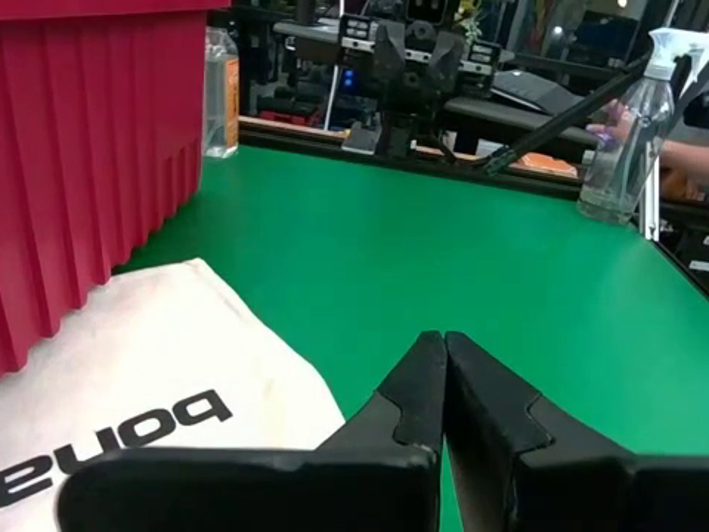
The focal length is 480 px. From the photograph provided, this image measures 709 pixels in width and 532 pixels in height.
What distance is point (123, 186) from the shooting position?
0.368m

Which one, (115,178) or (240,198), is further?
(240,198)

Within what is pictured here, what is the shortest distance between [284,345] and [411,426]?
0.929ft

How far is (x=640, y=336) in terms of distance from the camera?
419 millimetres

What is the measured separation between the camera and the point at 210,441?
26.0 centimetres

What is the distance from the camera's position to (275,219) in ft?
1.721

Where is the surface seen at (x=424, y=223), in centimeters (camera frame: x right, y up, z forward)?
(8.5, 5.0, 57.2)

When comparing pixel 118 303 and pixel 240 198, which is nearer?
pixel 118 303

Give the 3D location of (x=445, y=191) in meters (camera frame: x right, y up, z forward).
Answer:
(0.133, 0.108, 0.689)

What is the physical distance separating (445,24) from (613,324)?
368mm

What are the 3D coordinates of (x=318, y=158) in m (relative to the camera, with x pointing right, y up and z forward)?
(-0.054, 0.163, 0.736)

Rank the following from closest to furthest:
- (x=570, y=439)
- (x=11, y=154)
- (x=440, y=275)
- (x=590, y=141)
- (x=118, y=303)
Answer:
(x=570, y=439), (x=11, y=154), (x=118, y=303), (x=440, y=275), (x=590, y=141)

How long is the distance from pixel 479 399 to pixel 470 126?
103.0 centimetres

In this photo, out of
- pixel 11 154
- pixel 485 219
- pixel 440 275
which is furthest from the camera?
pixel 485 219

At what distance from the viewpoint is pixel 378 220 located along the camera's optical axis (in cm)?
56.1

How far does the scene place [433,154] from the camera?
787 mm

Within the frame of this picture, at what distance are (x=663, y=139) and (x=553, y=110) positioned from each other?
1.477ft

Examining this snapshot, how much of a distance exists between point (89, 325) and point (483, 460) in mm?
322

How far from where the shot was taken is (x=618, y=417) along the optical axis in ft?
1.063

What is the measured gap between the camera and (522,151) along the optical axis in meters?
0.737

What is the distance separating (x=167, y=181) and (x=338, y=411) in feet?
0.930

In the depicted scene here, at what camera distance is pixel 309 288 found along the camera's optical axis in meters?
0.413

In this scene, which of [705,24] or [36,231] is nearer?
[36,231]
